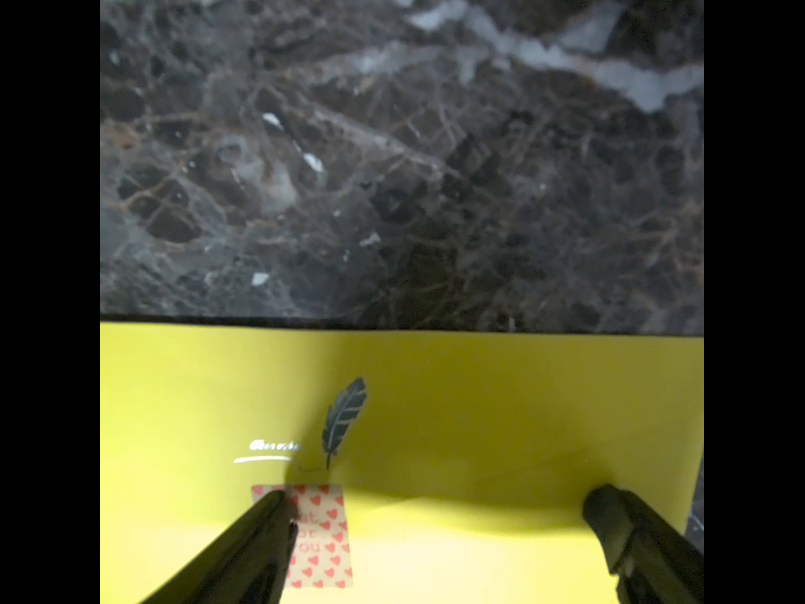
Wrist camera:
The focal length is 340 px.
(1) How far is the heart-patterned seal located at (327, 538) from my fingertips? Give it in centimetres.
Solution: 3.7 centimeters
